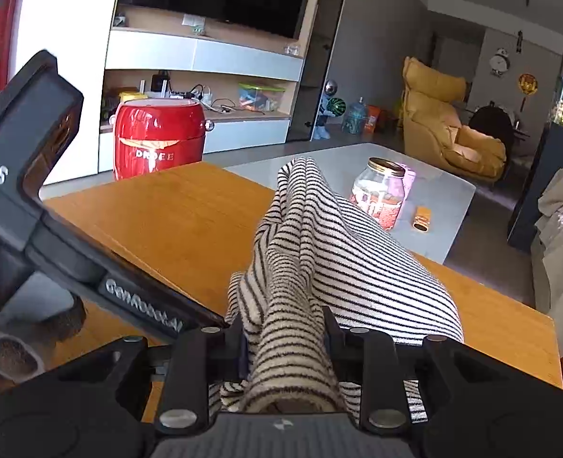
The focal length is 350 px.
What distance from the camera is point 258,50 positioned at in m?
2.249

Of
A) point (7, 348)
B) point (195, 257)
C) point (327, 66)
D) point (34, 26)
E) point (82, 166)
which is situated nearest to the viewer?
point (7, 348)

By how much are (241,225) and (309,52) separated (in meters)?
2.745

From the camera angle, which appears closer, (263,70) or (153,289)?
(153,289)

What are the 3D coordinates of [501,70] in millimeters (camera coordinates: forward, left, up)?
(4515, -3537, 2557)

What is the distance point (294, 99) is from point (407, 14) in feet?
10.007

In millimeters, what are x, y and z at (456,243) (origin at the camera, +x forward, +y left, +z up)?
(1885, -1014, -81)

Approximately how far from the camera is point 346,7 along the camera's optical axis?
310.9 cm

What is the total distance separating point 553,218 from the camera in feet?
4.677

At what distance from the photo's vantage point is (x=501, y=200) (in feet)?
9.969

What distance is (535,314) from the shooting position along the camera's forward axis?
35.8 centimetres

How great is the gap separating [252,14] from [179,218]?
2.280 meters

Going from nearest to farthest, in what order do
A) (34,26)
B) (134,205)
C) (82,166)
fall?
(134,205), (34,26), (82,166)

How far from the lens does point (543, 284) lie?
4.167 feet

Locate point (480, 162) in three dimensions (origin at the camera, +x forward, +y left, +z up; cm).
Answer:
(205.5, -131.0, 44.2)

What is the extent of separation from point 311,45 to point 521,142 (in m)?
3.295

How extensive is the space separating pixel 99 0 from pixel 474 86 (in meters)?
5.551

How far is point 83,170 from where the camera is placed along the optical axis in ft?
5.302

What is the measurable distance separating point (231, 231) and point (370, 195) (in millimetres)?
434

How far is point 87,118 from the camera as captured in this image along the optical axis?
150.5 centimetres

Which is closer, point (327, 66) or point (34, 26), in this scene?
point (34, 26)

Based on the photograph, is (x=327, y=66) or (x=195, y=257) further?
(x=327, y=66)

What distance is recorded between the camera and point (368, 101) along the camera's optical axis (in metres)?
4.451
